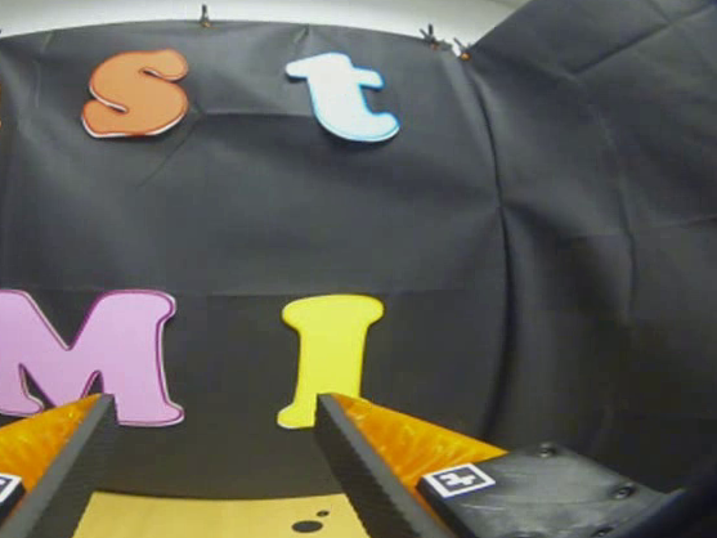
depth from camera for the surface at (279,372)
[a] 57.5 centimeters [b] 30.9 centimeters [c] 107.1 centimeters
a

depth from camera for the surface at (97,379)
[a] 47.3 centimeters [b] 28.4 centimeters
a

depth from camera for the surface at (125,184)
[a] 103.5 centimeters [b] 49.5 centimeters
b

